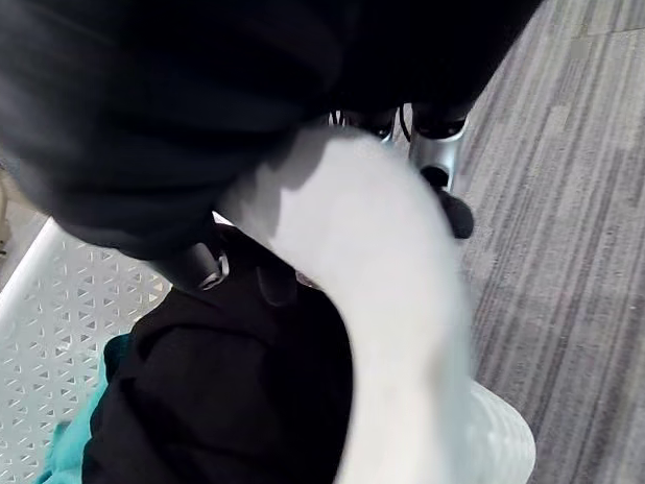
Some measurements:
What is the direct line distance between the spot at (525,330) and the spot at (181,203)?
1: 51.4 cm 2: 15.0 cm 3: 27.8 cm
1
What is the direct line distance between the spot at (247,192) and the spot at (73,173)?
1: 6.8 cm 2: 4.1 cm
2
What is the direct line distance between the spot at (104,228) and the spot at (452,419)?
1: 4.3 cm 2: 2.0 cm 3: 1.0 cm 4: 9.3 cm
4
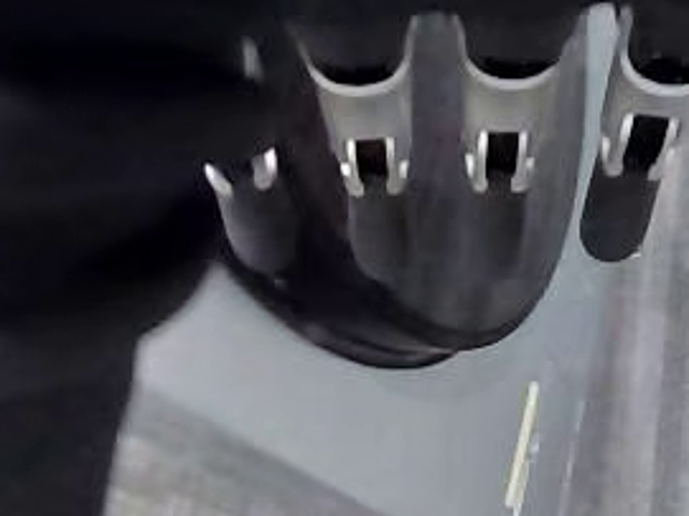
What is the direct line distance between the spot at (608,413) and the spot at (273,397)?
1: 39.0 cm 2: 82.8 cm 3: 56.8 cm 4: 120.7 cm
1
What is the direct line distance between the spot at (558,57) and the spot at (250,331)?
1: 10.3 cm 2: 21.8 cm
2
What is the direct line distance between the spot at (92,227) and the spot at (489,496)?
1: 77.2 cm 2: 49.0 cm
2
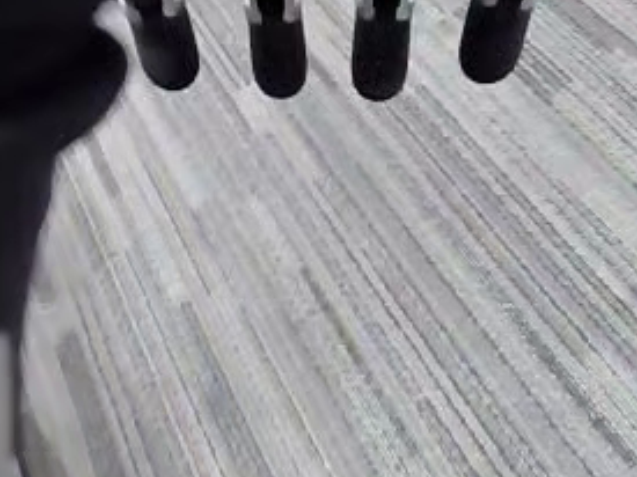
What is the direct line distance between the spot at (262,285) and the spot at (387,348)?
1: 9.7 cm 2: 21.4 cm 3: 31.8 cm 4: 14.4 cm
4
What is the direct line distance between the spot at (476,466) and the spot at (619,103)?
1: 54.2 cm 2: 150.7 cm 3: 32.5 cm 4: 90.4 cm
3
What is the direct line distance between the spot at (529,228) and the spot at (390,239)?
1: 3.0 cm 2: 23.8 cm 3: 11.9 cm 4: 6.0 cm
3
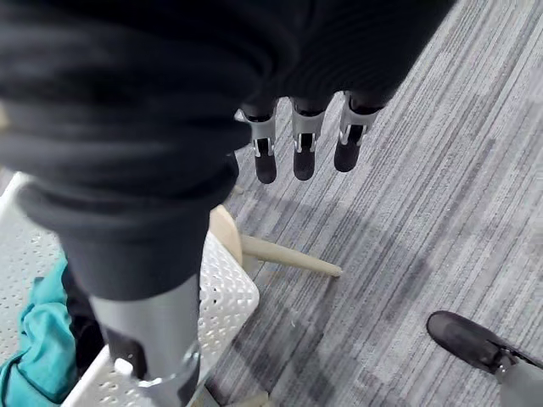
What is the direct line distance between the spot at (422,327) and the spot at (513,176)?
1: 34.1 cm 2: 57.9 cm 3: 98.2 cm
1
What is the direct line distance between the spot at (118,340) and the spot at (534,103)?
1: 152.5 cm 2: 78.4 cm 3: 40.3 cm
2
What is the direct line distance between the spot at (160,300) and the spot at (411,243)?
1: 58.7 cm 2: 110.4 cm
1
